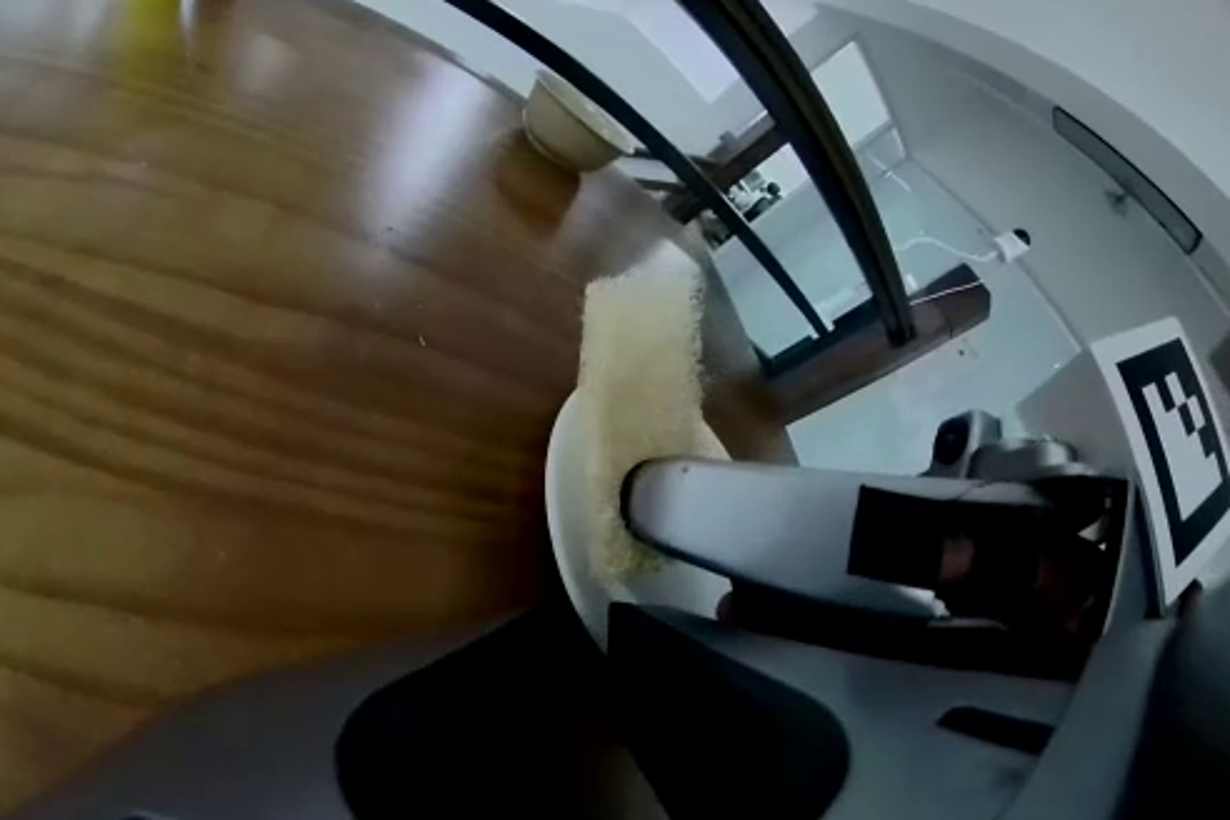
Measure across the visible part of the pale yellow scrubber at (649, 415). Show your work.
True span ≈ 3.2 cm
Edge pixels: (584, 417), (699, 415)
Span in the image = √((699 − 584)² + (417 − 415)²) = 115 px
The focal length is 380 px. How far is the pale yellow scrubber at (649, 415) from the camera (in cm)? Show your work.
Distance = focal length × true span ÷ span in the image = 380 × 3.2 ÷ 115 = 10.6 cm
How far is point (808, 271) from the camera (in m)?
3.313
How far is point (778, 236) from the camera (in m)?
3.599
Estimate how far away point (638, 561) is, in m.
0.107
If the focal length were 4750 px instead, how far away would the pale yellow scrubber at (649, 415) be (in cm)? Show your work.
Distance = focal length × true span ÷ span in the image = 4750 × 3.2 ÷ 115 = 132.2 cm
